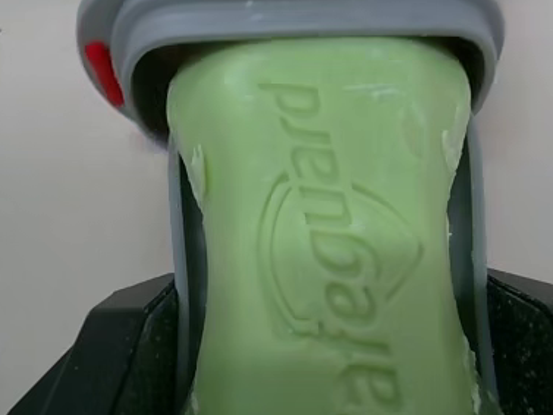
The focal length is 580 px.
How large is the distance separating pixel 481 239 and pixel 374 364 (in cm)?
3.4

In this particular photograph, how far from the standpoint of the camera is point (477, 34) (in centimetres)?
8.5

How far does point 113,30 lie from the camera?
90 millimetres

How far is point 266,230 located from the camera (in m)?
0.074

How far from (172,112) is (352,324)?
45mm

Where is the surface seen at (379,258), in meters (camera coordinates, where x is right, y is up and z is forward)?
(0.013, -0.007, 0.073)

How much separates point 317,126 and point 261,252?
1.9 centimetres

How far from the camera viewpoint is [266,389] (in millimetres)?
69

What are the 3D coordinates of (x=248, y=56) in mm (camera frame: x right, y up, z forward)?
(-4, 22, 85)

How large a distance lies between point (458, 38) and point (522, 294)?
0.039m

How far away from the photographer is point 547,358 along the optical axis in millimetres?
70

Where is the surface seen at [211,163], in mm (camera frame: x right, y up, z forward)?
(-9, 6, 81)

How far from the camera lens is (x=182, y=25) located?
8.6 cm

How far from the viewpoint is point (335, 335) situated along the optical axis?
2.76 inches

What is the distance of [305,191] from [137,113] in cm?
3.8

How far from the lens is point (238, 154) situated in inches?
3.08

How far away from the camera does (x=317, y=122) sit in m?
0.079
